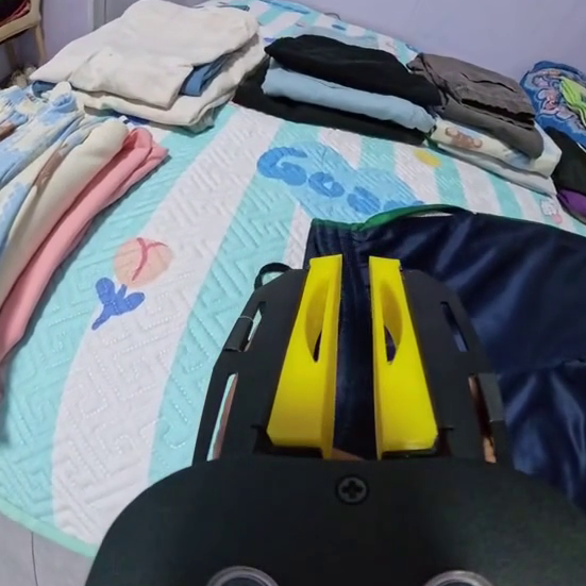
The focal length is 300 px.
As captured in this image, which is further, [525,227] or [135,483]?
[525,227]

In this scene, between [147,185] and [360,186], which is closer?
[147,185]

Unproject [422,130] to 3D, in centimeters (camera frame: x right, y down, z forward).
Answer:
(26.2, -34.1, 52.4)

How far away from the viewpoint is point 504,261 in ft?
1.259

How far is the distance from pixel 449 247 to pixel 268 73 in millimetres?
477

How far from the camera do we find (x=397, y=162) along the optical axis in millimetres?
516

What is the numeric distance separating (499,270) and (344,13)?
160.8 centimetres

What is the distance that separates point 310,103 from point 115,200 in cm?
40.6

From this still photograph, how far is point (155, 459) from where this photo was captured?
218 millimetres

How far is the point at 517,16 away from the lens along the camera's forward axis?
31.79 inches

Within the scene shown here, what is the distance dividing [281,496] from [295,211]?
14.63 inches

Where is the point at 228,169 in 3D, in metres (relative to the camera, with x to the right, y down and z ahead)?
(-0.098, -0.172, 0.406)

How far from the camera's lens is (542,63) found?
0.930 meters

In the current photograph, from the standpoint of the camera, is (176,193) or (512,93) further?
(512,93)

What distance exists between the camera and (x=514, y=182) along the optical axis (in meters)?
0.581

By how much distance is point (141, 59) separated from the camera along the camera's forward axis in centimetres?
39.6

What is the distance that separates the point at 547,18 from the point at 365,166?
5.589 ft

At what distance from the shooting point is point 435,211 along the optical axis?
0.403m

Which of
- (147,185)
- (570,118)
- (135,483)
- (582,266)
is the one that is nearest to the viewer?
(135,483)

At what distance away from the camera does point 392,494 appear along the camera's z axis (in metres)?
0.048

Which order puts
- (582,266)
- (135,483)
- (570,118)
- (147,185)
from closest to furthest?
1. (135,483)
2. (147,185)
3. (582,266)
4. (570,118)

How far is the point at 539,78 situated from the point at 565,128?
0.433 metres

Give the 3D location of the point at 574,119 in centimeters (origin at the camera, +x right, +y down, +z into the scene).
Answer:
(126.3, -78.5, 79.7)
